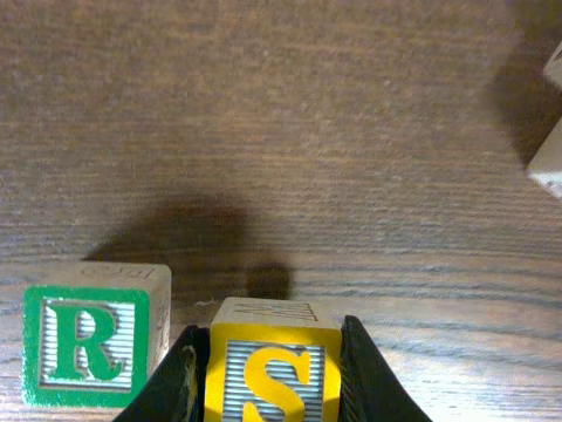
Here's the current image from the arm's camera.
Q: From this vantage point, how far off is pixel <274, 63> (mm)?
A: Around 122 mm.
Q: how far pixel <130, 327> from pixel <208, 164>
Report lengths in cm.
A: Around 5.5 cm.
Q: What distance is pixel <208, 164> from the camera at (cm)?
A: Around 12.1 cm.
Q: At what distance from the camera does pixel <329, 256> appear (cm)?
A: Around 12.6 cm.
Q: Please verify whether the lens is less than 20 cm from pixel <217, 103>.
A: Yes.
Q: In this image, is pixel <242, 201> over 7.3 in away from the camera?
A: No.
